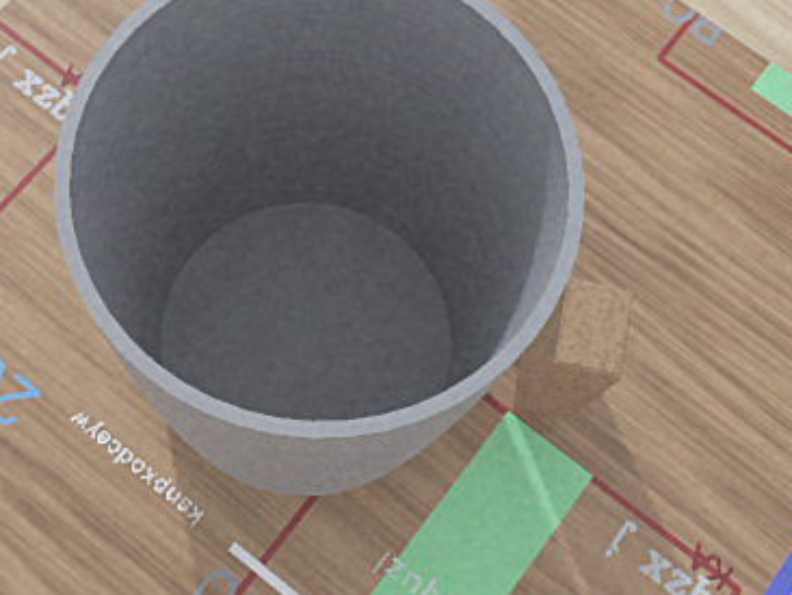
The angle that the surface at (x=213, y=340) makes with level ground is 0°.
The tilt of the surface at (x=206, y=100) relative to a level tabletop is 88°.
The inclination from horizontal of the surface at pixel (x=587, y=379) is 88°.
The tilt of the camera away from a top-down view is 17°.
